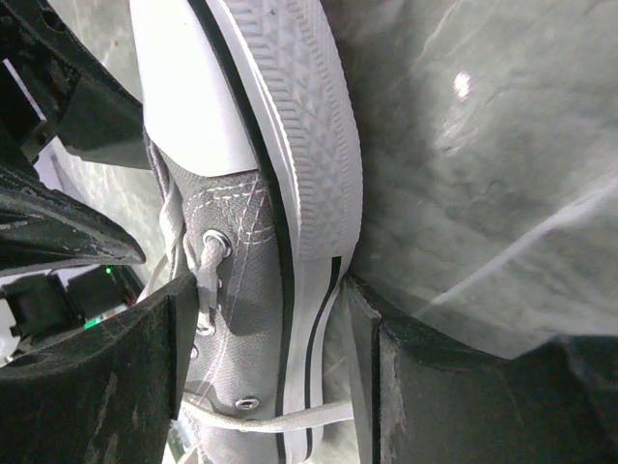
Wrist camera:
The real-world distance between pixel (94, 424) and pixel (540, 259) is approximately 3.7 inches.
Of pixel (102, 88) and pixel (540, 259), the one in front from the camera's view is pixel (540, 259).
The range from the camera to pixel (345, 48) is 4.4 inches.
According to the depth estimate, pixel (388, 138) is 4.5 inches from the camera.
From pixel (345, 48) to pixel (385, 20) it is 0.6 inches.
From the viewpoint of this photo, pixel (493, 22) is 3.2 inches away.
